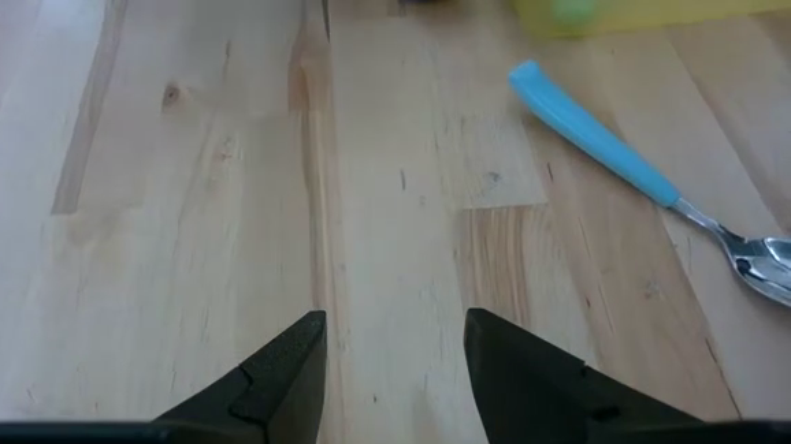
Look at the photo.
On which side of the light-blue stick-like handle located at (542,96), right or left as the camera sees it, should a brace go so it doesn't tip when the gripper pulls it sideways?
Left.
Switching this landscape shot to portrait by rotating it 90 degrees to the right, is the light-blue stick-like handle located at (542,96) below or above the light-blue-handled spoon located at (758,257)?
Above.
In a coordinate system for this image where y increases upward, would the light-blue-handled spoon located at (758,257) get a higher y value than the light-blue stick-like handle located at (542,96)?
No.
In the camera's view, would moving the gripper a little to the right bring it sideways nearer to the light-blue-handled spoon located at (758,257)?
Yes.
